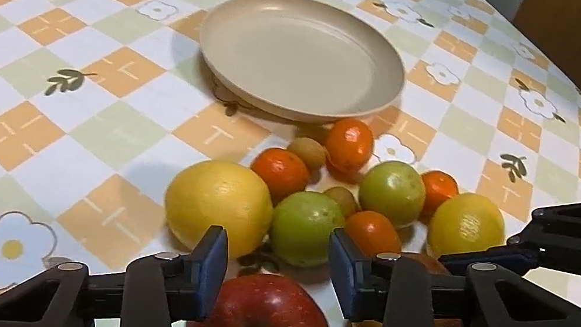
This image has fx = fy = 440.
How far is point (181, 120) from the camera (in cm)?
33.4
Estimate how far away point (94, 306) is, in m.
0.089
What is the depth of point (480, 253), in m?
0.221
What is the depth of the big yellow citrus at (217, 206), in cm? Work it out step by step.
Actual size ≈ 6.1 cm
Opposite edges: (165, 194), (272, 220)
Apparent size = sqrt((272 - 165)^2 + (220 - 194)^2) = 110 px
Depth = focal length * actual size / apparent size = 440 * 6.1 / 110 = 24.4 cm
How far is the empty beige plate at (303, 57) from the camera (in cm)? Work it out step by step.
Actual size ≈ 19.0 cm
Opposite edges: (199, 38), (403, 86)
Apparent size = sqrt((403 - 199)^2 + (86 - 38)^2) = 210 px
Depth = focal length * actual size / apparent size = 440 * 19.0 / 210 = 39.8 cm
